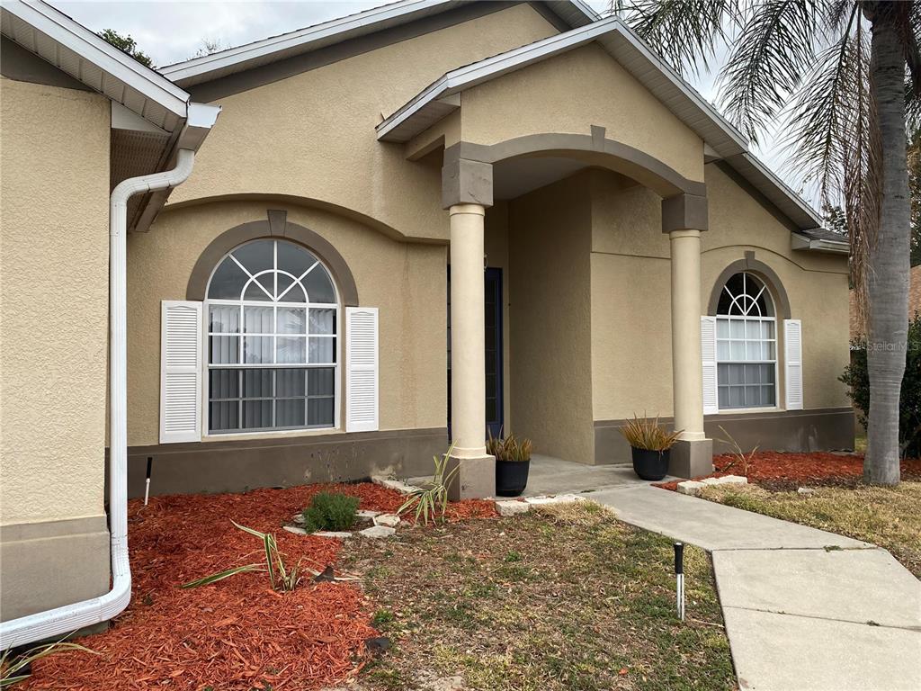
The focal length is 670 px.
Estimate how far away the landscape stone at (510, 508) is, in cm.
664.1
